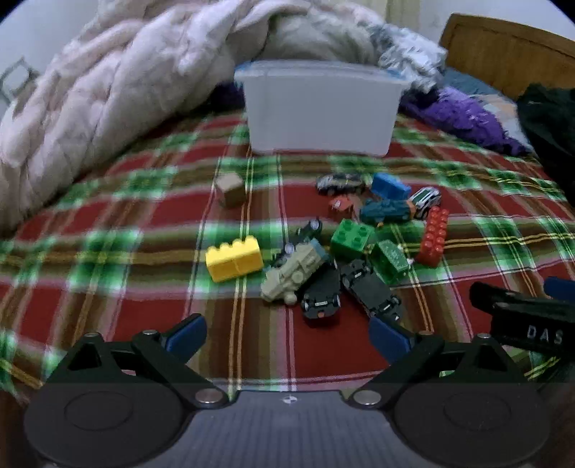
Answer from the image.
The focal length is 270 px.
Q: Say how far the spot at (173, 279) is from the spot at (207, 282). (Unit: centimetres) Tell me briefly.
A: Close to 3.6 centimetres.
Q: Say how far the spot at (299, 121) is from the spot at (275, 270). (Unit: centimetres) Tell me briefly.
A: Close to 27.1 centimetres.
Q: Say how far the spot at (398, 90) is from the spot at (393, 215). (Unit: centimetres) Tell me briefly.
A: Close to 21.7 centimetres.
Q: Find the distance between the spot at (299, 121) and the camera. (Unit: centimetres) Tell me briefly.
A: Looks like 37.6 centimetres.
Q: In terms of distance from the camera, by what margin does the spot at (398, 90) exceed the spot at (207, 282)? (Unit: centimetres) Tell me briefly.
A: Looks like 8.3 centimetres.
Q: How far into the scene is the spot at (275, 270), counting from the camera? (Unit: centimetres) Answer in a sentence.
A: I'd say 21.7 centimetres.
